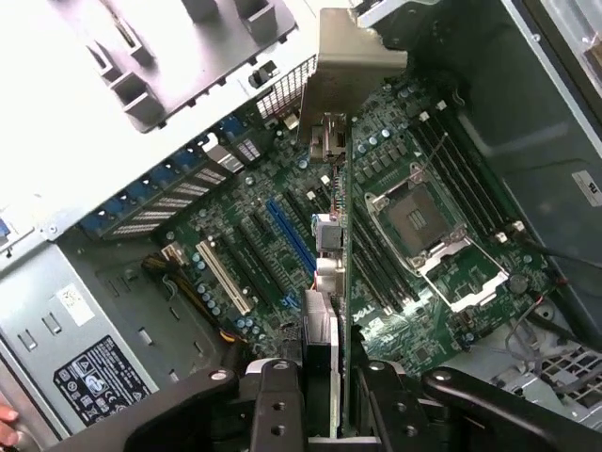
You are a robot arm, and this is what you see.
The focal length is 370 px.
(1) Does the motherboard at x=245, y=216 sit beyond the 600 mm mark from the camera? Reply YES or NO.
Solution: NO.
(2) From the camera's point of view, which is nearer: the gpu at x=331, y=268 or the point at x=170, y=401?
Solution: point at x=170, y=401
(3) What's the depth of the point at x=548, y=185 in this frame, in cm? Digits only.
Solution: 31.6
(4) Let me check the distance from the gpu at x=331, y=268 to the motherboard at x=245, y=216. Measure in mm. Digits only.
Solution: 255
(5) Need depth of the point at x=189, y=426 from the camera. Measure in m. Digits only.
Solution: 0.090
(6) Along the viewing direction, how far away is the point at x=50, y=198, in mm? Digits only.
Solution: 263
